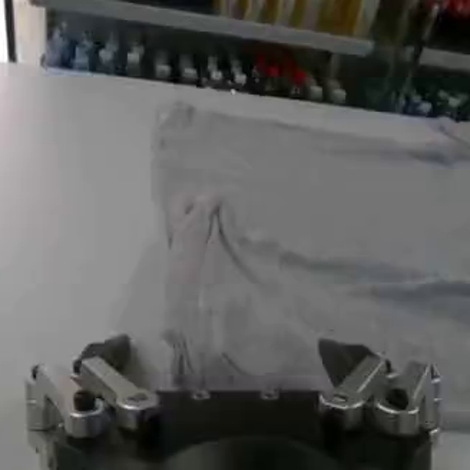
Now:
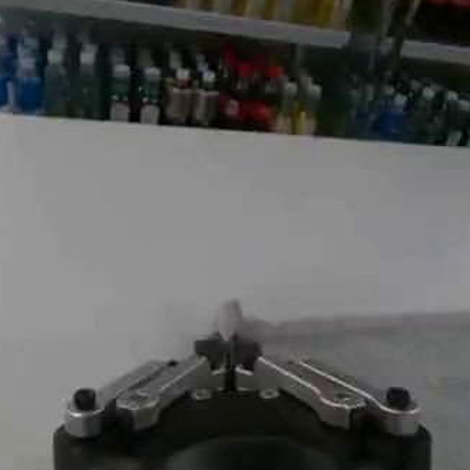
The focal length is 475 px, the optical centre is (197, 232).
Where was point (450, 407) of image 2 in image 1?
[299, 241]
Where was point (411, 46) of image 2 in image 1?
[431, 55]
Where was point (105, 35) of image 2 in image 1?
[152, 40]
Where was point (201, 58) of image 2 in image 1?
[236, 62]
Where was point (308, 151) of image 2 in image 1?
[271, 107]
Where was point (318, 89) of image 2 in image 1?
[343, 94]
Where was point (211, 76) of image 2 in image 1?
[242, 78]
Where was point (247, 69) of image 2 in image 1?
[276, 73]
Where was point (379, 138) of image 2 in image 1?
hidden
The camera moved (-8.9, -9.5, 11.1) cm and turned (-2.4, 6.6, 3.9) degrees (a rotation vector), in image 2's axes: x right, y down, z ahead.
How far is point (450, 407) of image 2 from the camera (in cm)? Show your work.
In image 1: (299, 241)
Lens distortion: small
Corrected for the turn = (299, 241) rotated by (2.4, -6.6, -3.9) degrees = (243, 216)
Parallax in x = 243 - 450 = -207 px
Pixels from centre = 243 - 197 = 46 px
Depth = (focal length * move right - pixels from centre * move ahead) / parallax = (475 * (-8.9) - 46 * 11.1) / (-207) = (-4227.5 - 510.6) / (-207) = -4738.1 / (-207) = 22.9 cm
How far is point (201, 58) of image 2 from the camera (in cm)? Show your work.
In image 1: (236, 62)
Lens distortion: small
Corrected for the turn = (236, 62) rotated by (2.4, -6.6, -3.9) degrees = (169, 39)
Parallax in x = 169 - 201 = -32 px
Pixels from centre = 169 - 197 = -28 px
Depth = (focal length * move right - pixels from centre * move ahead) / parallax = (475 * (-8.9) - (-28) * 11.1) / (-32) = (-4227.5 - (-310.8)) / (-32) = -3916.7 / (-32) = 122.4 cm
